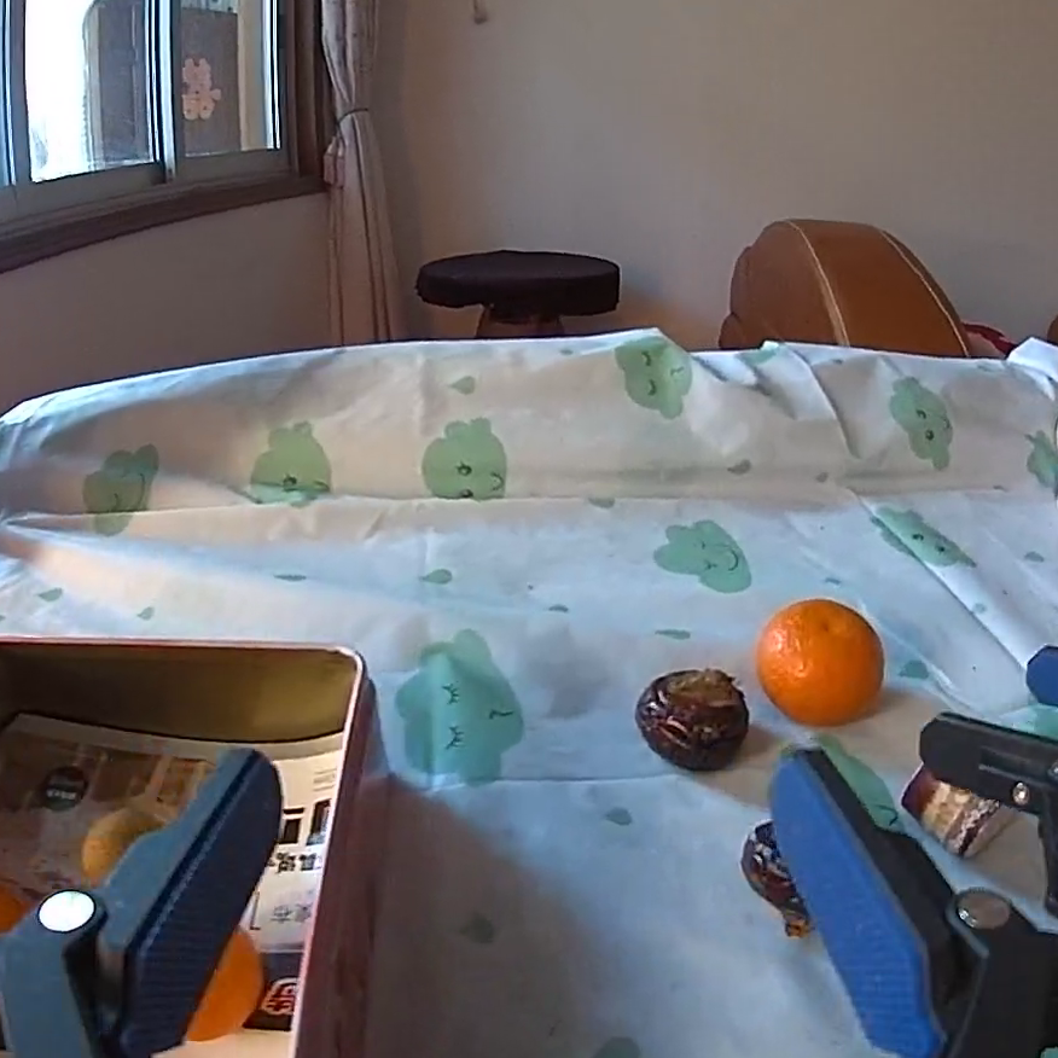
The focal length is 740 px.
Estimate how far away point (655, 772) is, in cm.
22.5
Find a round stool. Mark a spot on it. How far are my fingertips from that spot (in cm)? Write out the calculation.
Where the fingertips would meet: at (522, 755), depth ≈ 13.1 cm
Round stool: at (522, 288), depth ≈ 192.4 cm
Ahead = object depth - fingertip depth = 192.4 - 13.1 = 179.3 cm
Right of the fingertips ≈ -0.4 cm
Down from the fingertips ≈ -78.8 cm
Distance = √(ahead² + right² + down²) = √(179.3² + (-0.4)² + (-78.8)²) = 195.9 cm
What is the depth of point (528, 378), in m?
0.401
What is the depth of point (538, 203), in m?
2.283
